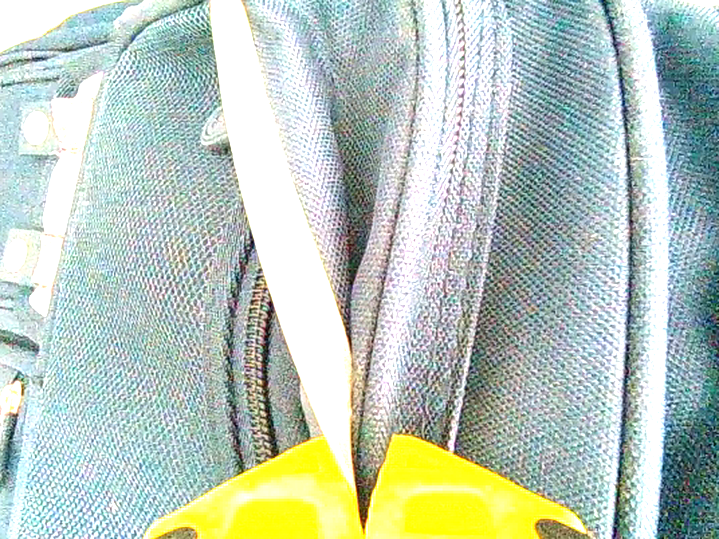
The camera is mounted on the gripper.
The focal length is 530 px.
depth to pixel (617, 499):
8.1 centimetres.
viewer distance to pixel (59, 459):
11.7 centimetres.
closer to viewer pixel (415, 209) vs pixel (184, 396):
Pixel (415, 209).
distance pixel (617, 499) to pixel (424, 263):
4.7 centimetres.
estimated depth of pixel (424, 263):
8.6 centimetres.
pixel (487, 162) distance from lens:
9.3 centimetres.
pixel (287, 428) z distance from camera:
10.2 centimetres.
